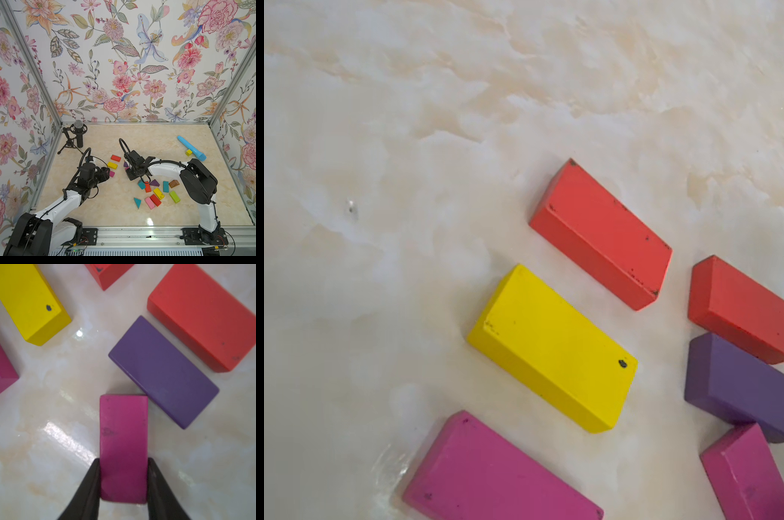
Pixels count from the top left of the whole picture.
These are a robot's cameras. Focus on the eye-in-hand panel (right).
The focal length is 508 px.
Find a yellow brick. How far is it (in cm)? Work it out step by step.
Location: (551, 349)
Endpoints: (489, 299), (624, 401)
Size in the image = √((624 - 489)² + (401 - 299)²) = 169 px
Real size ≈ 6.1 cm
Depth = focal length · real size / size in the image = 508 · 6.1 / 169 = 18.3 cm
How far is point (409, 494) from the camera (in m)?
0.146
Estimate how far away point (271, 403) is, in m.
0.142
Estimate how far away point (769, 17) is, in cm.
37.5
